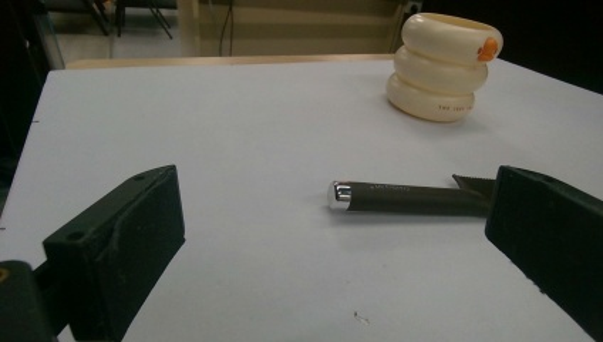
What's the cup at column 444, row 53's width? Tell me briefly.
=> To grasp the cup at column 444, row 53, the gripper must open about 0.096 m.
